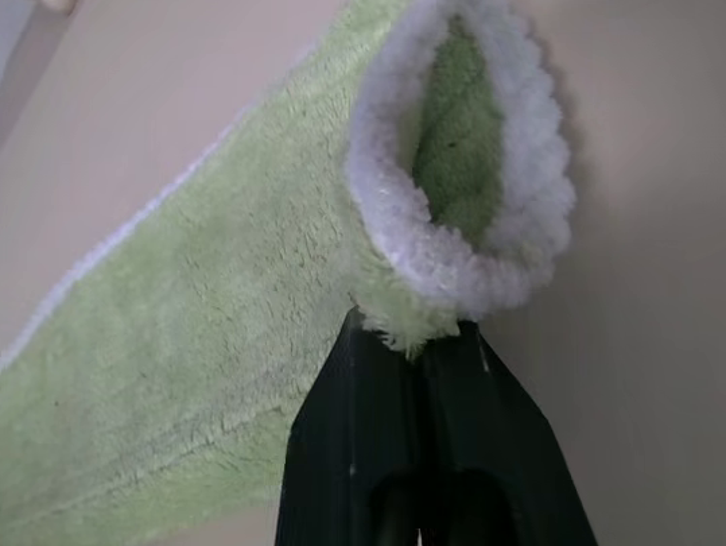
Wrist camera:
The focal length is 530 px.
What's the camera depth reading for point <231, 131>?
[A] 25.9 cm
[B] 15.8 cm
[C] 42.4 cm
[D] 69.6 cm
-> B
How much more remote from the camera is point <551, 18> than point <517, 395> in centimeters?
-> 3.3 cm
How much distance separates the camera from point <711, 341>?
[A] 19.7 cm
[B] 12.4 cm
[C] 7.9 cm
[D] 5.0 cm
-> C
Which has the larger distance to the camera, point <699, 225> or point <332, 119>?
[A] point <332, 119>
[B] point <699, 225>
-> A
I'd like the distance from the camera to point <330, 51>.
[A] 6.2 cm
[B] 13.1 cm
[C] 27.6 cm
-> B
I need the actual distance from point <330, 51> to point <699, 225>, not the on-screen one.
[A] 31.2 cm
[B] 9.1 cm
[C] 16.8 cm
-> B
